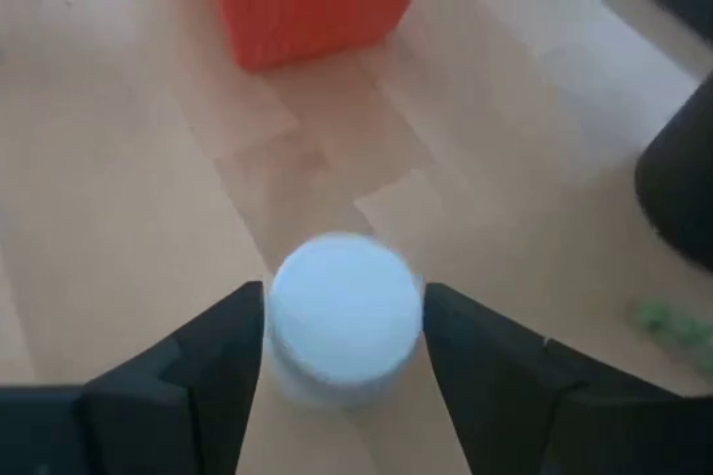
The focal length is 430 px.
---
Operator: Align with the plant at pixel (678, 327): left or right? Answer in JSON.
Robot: {"estimate": "right"}
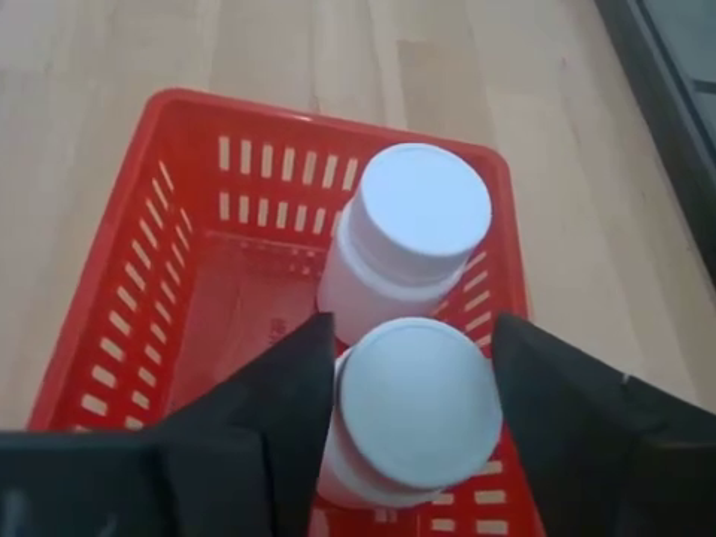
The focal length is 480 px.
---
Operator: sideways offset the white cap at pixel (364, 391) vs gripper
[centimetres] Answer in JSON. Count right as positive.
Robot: {"right_cm": -1.1}
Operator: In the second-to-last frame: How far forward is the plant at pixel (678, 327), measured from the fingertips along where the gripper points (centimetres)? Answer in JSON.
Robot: {"estimate_cm": 4.7}
